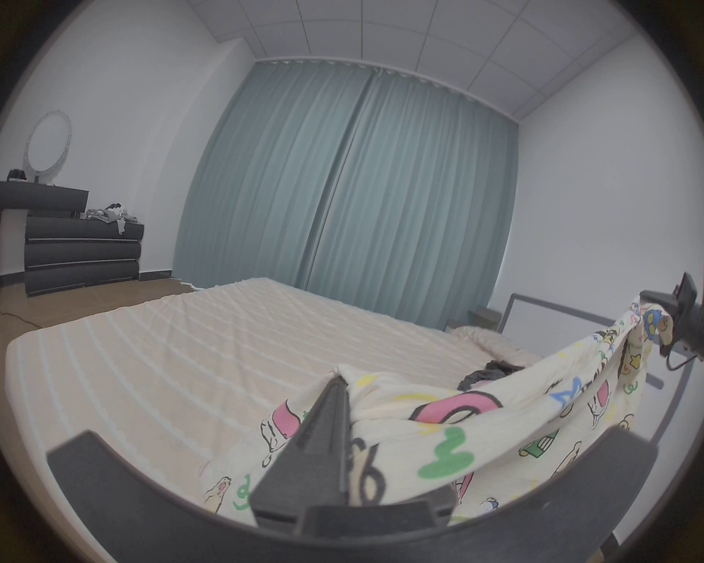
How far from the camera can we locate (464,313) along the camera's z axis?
1704mm

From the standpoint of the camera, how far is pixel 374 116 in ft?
4.777

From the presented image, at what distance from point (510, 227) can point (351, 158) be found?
168.6 cm

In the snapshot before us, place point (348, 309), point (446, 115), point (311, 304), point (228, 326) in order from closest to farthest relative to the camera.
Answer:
1. point (228, 326)
2. point (311, 304)
3. point (348, 309)
4. point (446, 115)

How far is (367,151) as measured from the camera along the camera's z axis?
1492mm

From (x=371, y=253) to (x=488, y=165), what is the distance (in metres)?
1.551

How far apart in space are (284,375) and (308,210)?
1414mm

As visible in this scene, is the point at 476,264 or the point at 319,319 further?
the point at 476,264

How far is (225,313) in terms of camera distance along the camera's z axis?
622mm

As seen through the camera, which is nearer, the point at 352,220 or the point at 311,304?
the point at 311,304

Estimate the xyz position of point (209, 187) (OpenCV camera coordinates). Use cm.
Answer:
(-144.4, -96.1, 154.4)

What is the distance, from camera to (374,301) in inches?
63.33

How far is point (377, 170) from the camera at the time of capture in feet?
4.946

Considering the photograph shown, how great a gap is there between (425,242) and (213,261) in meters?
1.986

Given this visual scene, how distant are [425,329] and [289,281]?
1149 millimetres

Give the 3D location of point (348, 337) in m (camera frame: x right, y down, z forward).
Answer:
(-0.009, 0.235, 0.775)

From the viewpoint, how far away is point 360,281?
5.246 feet

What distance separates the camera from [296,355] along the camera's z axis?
530mm

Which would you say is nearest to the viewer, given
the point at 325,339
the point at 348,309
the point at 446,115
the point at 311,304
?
the point at 325,339

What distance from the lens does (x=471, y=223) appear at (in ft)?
5.037

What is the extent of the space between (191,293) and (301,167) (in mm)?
1381

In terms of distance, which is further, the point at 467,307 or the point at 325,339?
the point at 467,307

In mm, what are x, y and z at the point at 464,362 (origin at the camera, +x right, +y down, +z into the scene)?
(553, 395, 796)
